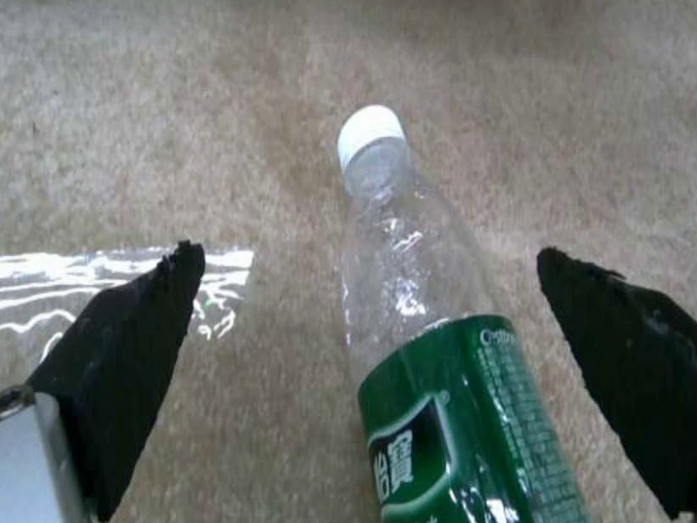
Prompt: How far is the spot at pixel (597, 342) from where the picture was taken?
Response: The spot at pixel (597, 342) has a depth from the camera of 9.9cm.

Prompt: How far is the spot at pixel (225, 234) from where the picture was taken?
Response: The spot at pixel (225, 234) has a depth from the camera of 19.6cm.

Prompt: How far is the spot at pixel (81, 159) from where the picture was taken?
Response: The spot at pixel (81, 159) has a depth from the camera of 19.8cm.

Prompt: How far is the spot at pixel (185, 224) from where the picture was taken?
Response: The spot at pixel (185, 224) has a depth from the camera of 19.4cm.

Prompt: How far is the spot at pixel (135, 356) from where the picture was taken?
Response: The spot at pixel (135, 356) has a depth from the camera of 8.2cm.

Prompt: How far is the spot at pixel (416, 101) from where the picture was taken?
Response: The spot at pixel (416, 101) has a depth from the camera of 26.6cm.

